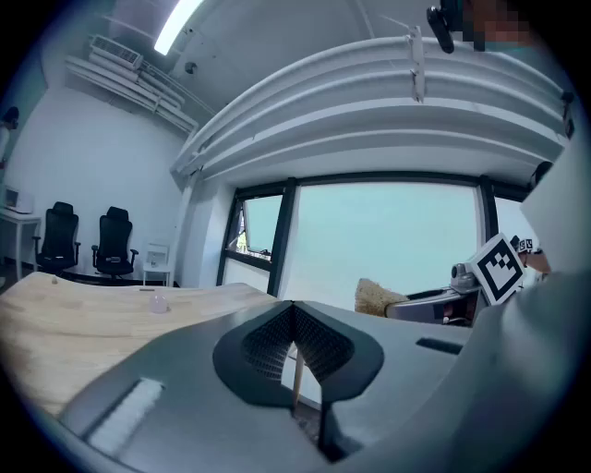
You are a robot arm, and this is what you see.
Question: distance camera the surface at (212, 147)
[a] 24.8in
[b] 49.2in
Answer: b

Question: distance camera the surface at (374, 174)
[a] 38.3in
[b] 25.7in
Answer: a

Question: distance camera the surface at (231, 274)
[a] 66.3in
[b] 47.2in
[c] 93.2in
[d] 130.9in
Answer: a

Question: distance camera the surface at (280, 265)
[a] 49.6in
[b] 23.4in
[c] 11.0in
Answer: a

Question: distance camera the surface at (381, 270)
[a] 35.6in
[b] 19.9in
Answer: a

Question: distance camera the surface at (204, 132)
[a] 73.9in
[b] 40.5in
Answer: b

